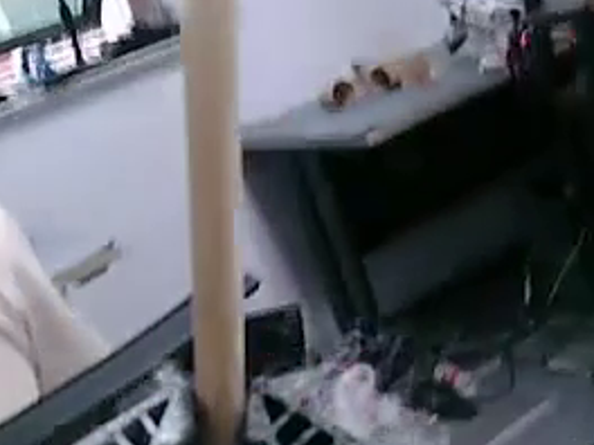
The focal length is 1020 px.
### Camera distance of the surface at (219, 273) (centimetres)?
12.4 centimetres

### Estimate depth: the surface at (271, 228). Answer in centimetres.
203.3 centimetres

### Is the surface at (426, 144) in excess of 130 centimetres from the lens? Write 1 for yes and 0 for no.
1

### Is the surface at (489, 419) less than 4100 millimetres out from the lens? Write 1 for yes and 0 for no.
1

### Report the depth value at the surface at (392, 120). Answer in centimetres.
175.6 centimetres

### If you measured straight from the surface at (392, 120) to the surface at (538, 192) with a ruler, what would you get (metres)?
0.475 metres

